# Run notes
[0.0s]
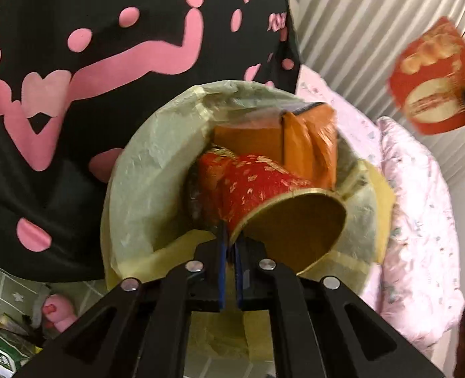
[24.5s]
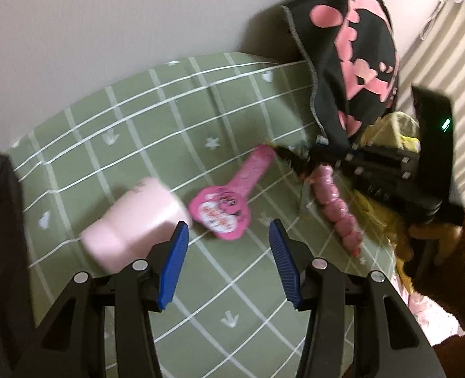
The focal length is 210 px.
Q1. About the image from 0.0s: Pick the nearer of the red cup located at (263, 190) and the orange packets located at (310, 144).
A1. red cup

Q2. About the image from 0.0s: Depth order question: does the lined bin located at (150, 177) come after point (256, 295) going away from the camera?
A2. Yes

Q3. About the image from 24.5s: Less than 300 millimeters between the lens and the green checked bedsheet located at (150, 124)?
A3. Yes

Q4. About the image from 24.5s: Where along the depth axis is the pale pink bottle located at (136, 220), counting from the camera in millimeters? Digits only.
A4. 114

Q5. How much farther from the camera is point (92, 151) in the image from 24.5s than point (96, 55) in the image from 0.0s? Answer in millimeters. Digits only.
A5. 49

